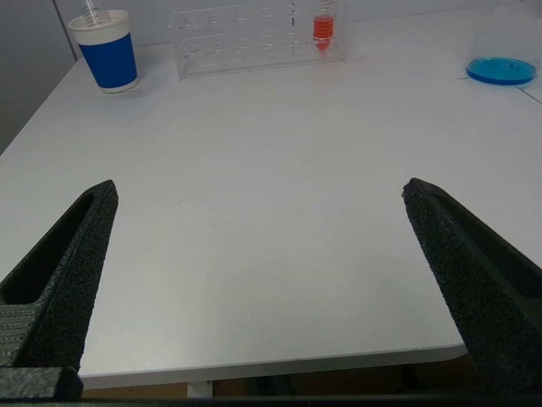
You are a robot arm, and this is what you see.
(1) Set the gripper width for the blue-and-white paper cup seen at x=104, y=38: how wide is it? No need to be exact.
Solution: 6 cm
